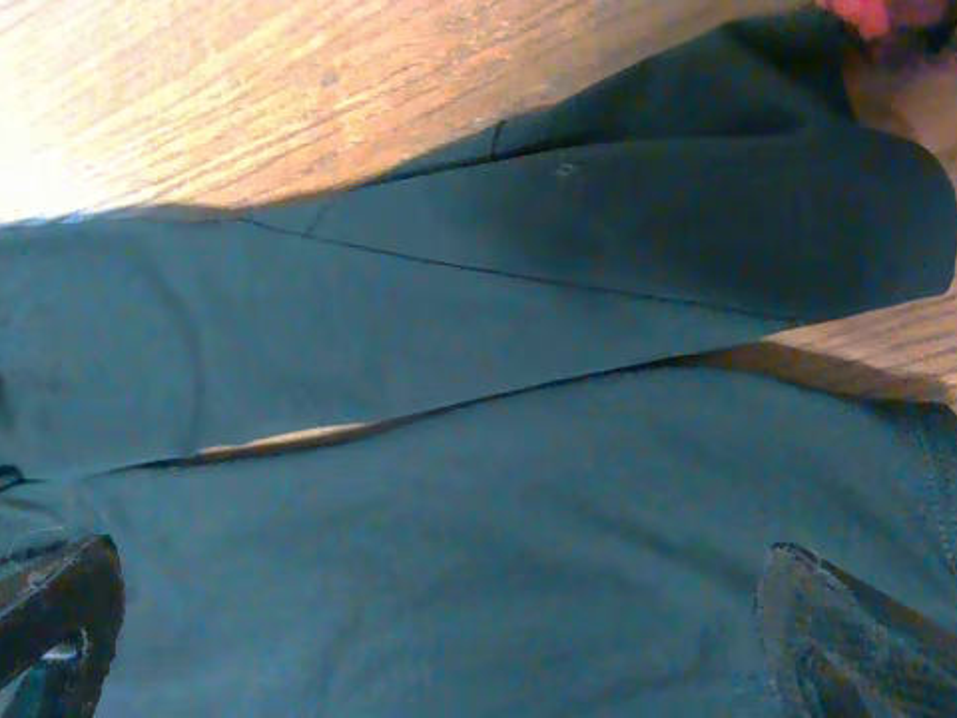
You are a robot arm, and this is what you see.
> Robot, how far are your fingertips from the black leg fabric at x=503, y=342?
The gap is 5.1 inches.
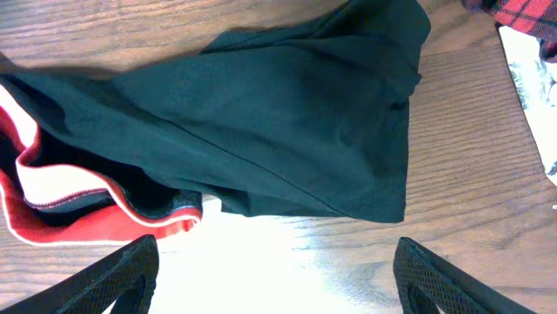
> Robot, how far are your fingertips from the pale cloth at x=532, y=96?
The gap is 10.5 inches.
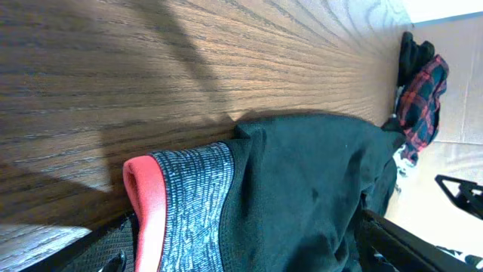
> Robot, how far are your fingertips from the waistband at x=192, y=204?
The gap is 0.8 inches.
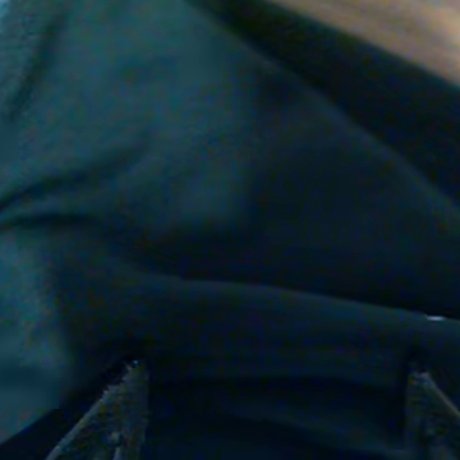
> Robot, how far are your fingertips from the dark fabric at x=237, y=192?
The gap is 1.8 inches.
